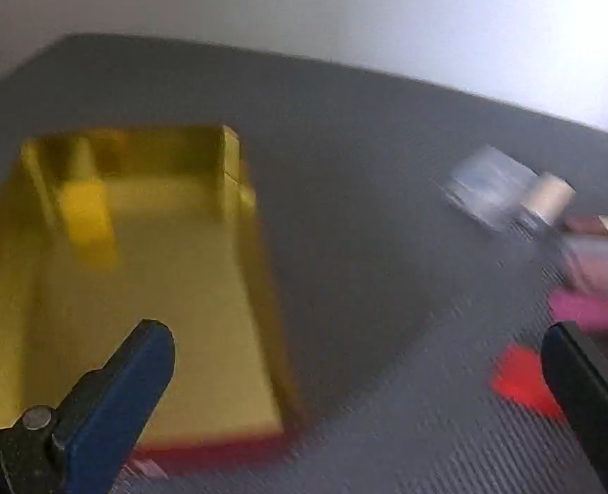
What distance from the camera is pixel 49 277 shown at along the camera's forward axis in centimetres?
28.6

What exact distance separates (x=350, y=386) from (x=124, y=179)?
24.9 cm

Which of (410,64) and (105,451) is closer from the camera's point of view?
(105,451)

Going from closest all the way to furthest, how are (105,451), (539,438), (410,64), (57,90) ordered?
(105,451) < (539,438) < (57,90) < (410,64)

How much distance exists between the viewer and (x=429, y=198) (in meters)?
0.401

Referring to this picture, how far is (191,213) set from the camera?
345 millimetres

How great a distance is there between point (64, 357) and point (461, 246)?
324 mm

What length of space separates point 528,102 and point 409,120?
0.201 meters

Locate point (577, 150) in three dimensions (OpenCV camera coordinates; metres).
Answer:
(0.380, -0.128, 0.506)

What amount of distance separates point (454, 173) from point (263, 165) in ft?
0.649

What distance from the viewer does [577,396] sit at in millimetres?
81

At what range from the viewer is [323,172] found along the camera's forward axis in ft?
1.344

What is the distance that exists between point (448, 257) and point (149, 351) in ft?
0.974

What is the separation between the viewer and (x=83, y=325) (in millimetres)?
267

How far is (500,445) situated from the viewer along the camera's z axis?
0.239 meters

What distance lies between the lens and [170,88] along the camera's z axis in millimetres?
487

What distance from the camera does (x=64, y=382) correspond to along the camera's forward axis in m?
0.237

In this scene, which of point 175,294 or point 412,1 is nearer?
point 175,294

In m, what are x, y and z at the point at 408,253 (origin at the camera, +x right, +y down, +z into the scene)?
(0.085, 0.006, 0.350)

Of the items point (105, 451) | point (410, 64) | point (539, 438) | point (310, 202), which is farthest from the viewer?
point (410, 64)

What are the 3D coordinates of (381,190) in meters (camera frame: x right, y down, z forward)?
(0.072, -0.053, 0.401)

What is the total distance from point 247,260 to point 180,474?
16.3 centimetres
